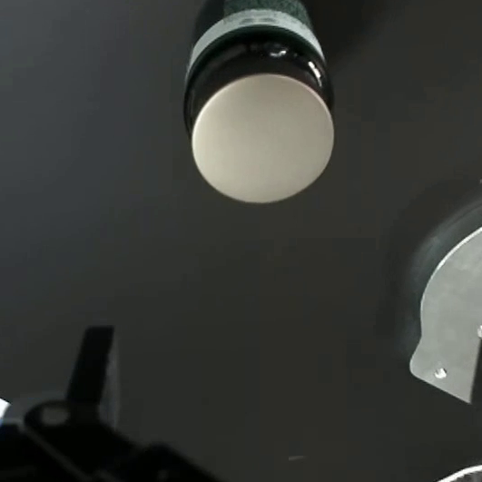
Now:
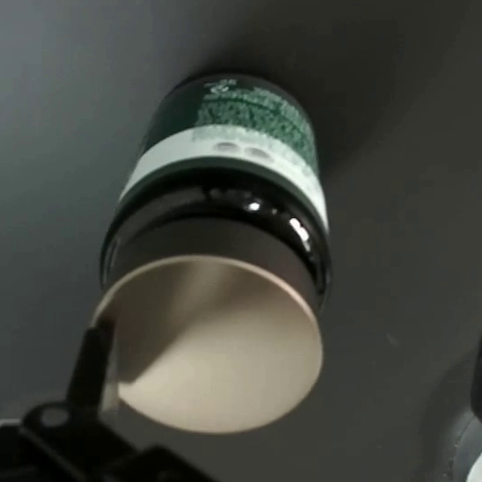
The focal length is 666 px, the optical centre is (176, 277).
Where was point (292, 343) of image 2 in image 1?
[268, 120]
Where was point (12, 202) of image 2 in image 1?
[71, 82]
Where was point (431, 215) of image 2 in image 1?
[382, 80]
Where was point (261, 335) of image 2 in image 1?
[249, 116]
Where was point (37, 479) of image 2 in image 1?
on the gripper
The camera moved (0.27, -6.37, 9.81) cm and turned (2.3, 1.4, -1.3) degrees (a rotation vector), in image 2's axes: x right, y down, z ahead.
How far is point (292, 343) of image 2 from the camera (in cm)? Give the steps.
Same point in image 1: (268, 120)
Lens distortion: small
Without the rotation = (268, 120) rotated by (-2.3, -1.4, 1.3) degrees = (254, 150)
Disparity in y = 150 − 343 = -193 px
Pixels from centre = 150 − 277 = -127 px
Depth = (focal length × move down − pixels from centre × move ahead) / disparity = (666 × (-6.37) − (-127) × 9.81) / (-193) = (-4242.42 − (-1245.87)) / (-193) = -2996.55 / (-193) = 15.5 cm
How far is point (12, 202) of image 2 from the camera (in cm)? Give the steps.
Same point in image 1: (71, 82)
Lens distortion: small
Without the rotation = (71, 82) rotated by (-2.3, -1.4, 1.3) degrees = (60, 107)
Disparity in y = 107 − 202 = -95 px
Pixels from centre = 107 − 277 = -170 px
Depth = (focal length × move down − pixels from centre × move ahead) / disparity = (666 × (-6.37) − (-170) × 9.81) / (-95) = (-4242.42 − (-1667.7)) / (-95) = -2574.72 / (-95) = 27.1 cm
